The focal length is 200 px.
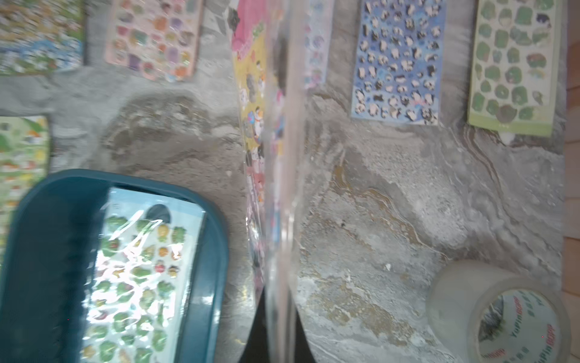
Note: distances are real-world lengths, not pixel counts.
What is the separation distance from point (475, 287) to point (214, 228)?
0.848 ft

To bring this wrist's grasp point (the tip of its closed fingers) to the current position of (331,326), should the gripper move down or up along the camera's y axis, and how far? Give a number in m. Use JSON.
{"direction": "down", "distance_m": 0.099}

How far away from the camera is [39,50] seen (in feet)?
0.731

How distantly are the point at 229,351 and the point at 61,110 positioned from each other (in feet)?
1.002

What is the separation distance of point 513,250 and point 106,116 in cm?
47.5

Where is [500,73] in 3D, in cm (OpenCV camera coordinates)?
(25.2, -11.1, 22.9)

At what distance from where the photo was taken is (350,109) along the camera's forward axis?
22.8 centimetres

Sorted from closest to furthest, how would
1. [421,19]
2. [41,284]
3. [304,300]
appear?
[304,300], [41,284], [421,19]

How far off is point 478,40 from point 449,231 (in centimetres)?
20.5

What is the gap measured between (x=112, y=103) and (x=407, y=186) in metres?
0.340

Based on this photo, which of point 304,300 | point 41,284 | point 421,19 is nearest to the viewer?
point 304,300

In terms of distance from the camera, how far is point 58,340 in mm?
204

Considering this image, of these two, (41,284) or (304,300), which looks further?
(41,284)

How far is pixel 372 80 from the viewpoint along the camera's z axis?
22.8 cm

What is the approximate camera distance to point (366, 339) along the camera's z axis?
0.221 meters

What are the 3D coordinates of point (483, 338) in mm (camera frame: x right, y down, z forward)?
(226, 163, 223)

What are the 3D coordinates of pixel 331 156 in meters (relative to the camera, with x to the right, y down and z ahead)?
(0.060, -0.024, 0.226)

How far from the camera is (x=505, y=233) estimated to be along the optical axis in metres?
0.228

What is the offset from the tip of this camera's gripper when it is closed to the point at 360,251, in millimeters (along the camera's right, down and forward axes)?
(91, 24, 129)

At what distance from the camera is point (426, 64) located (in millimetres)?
229

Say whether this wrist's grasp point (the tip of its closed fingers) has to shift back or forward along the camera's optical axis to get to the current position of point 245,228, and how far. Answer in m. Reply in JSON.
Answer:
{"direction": "forward", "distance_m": 0.127}

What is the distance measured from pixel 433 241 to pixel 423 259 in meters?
0.022

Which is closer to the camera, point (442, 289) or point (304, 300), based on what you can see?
point (304, 300)

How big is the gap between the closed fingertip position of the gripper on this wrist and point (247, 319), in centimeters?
15.7

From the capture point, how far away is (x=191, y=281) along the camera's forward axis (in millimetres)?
216

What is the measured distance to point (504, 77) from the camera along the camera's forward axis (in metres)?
0.229
